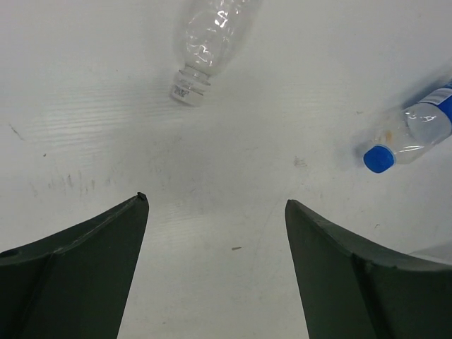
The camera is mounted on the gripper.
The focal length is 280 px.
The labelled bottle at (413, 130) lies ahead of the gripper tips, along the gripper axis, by 19 centimetres.
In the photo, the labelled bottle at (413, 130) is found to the right of the gripper.
